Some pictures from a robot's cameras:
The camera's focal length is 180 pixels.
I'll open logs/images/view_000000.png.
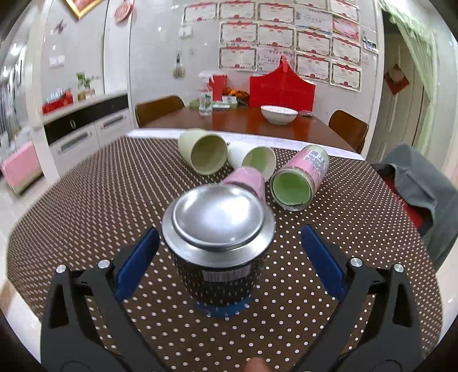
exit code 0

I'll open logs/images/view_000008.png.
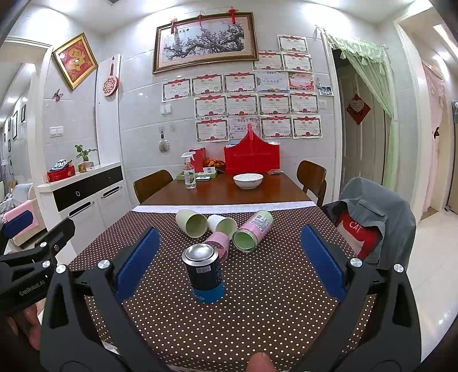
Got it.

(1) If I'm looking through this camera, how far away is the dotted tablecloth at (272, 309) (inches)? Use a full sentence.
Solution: From the lens, the dotted tablecloth at (272, 309) is about 10.1 inches away.
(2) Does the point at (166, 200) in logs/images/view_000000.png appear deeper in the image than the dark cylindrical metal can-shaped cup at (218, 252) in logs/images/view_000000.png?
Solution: yes
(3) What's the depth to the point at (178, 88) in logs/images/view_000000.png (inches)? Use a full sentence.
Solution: The distance between the camera and the point at (178, 88) in logs/images/view_000000.png comes out to 49.3 inches.
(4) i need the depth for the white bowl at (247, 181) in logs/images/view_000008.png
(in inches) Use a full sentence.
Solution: The distance between the camera and the white bowl at (247, 181) in logs/images/view_000008.png comes out to 37.0 inches.
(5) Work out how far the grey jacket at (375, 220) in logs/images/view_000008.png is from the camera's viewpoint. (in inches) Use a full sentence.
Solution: The camera sees the grey jacket at (375, 220) in logs/images/view_000008.png at a depth of 20.1 inches.
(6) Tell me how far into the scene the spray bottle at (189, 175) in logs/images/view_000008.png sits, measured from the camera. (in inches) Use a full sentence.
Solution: The range from the camera to the spray bottle at (189, 175) in logs/images/view_000008.png is 41.2 inches.
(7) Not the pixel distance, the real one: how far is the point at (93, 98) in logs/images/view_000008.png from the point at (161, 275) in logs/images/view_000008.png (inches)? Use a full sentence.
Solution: The distance separating the point at (93, 98) in logs/images/view_000008.png and the point at (161, 275) in logs/images/view_000008.png is roughly 81.4 inches.
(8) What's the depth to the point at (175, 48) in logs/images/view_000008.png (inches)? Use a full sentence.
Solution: The point at (175, 48) in logs/images/view_000008.png appears at a camera distance of 50.9 inches.
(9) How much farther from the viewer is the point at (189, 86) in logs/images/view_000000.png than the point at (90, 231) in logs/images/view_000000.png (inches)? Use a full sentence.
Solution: The point at (189, 86) in logs/images/view_000000.png sits deeper in the scene than the point at (90, 231) in logs/images/view_000000.png, by 40.9 inches.
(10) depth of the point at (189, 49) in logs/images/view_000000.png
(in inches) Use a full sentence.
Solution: The point at (189, 49) in logs/images/view_000000.png lies at roughly 42.3 inches from the camera.
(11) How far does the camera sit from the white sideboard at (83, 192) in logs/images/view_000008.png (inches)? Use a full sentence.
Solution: The camera sees the white sideboard at (83, 192) in logs/images/view_000008.png at a depth of 41.4 inches.
